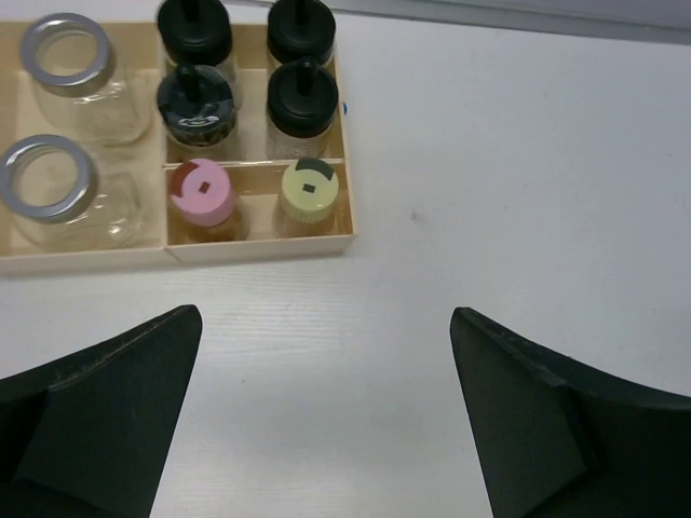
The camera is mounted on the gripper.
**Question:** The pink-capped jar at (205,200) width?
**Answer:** About 4.8 centimeters.

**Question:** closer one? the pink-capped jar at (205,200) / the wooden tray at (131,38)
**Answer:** The pink-capped jar.

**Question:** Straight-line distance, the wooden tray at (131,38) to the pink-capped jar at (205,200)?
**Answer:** About 23.6 centimeters.

